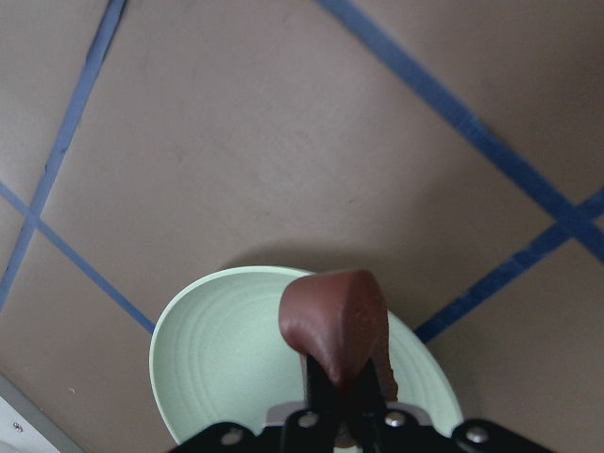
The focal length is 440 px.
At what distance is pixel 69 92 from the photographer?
0.857ft

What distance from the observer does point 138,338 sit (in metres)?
0.317

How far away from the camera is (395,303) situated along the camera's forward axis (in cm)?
23.6

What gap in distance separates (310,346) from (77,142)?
0.217m

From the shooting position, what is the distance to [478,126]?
0.191 metres

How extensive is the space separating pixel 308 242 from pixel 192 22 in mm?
128

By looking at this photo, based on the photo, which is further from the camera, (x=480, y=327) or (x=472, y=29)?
(x=480, y=327)

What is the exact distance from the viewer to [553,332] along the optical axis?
0.211 metres

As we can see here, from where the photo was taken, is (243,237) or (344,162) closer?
(344,162)

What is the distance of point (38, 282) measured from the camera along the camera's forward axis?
33.5cm

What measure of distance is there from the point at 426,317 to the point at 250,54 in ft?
0.533

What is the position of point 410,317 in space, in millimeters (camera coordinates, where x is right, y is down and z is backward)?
(56, 50, -236)

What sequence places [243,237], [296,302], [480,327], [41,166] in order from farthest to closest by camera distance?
[41,166]
[243,237]
[480,327]
[296,302]

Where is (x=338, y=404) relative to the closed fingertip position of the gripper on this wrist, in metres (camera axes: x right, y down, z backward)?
(-0.002, -0.006, 0.031)

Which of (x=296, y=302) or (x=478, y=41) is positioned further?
(x=478, y=41)

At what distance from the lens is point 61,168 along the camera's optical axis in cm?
28.5

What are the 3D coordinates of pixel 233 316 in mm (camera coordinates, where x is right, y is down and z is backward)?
(-45, 57, -274)

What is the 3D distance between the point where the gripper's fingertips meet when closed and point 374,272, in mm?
84

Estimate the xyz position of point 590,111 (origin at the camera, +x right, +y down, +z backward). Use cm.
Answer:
(11.4, -4.6, -17.5)

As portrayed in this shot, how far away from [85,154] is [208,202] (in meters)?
0.089

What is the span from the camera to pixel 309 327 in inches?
5.49

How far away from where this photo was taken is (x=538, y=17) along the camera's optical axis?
17.0 cm

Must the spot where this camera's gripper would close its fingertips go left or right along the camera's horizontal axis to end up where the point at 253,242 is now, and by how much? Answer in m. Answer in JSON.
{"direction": "left", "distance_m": 0.042}

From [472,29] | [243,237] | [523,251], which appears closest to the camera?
[472,29]

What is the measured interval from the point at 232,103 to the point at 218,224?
7.1cm

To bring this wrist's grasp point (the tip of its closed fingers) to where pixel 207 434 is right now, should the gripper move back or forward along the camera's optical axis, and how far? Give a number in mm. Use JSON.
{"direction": "back", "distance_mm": 54}

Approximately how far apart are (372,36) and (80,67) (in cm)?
17.1
